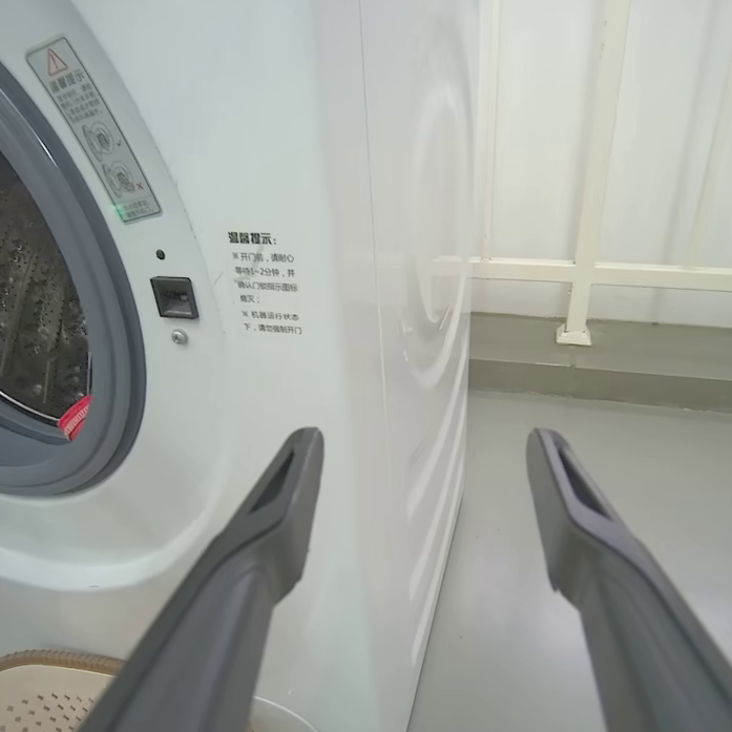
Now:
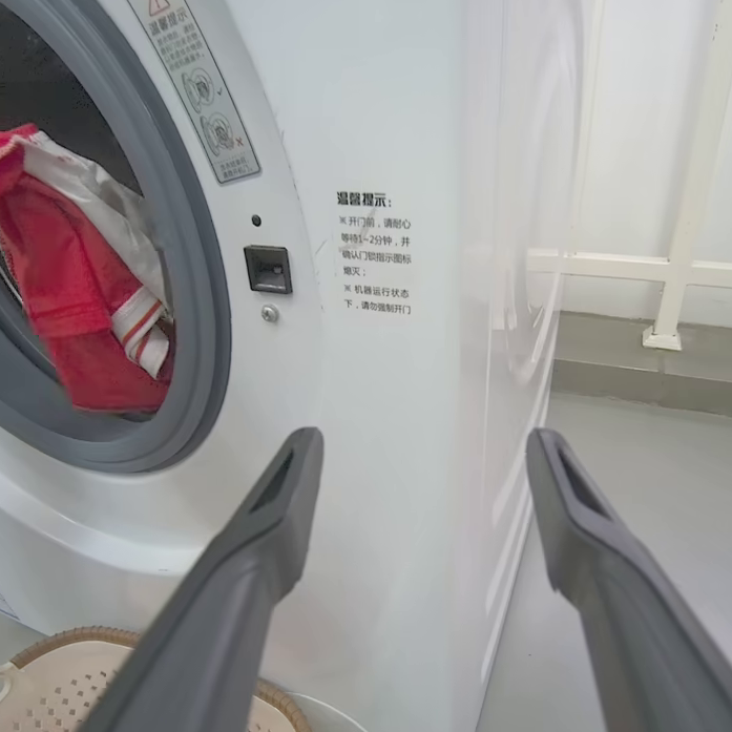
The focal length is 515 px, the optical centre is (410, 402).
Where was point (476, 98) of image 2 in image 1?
[340, 152]
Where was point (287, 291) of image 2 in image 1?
[193, 316]
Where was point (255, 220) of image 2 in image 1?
[159, 254]
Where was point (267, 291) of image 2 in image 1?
[175, 317]
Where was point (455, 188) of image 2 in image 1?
[328, 228]
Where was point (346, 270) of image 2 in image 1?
[242, 298]
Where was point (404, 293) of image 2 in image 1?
[295, 317]
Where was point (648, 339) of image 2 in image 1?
[561, 336]
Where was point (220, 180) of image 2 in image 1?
[124, 219]
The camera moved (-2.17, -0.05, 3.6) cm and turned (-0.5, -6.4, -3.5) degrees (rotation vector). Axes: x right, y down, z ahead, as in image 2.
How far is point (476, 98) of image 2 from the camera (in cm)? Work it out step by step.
Same point in image 1: (340, 152)
Lens distortion: small
With the camera's turn undone = (340, 152) rotated by (0.5, 6.4, 3.5) degrees = (413, 146)
Shift in x = 413 − 476 = -63 px
Pixels from centre = 413 − 410 = 3 px
Depth = (focal length × move right − pixels from centre × move ahead) / shift = (515 × (-2.17) − 3 × 3.6) / (-63) = (-1117.55 − 10.8) / (-63) = -1128.35 / (-63) = 17.9 cm
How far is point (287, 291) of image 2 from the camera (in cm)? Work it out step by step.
Same point in image 1: (193, 316)
Lens distortion: small
With the camera's turn undone = (193, 316) rotated by (0.5, 6.4, 3.5) degrees = (263, 304)
Shift in x = 263 − 287 = -24 px
Pixels from centre = 263 − 410 = -147 px
Depth = (focal length × move right − pixels from centre × move ahead) / shift = (515 × (-2.17) − (-147) × 3.6) / (-24) = (-1117.55 − (-529.2)) / (-24) = -588.35 / (-24) = 24.5 cm
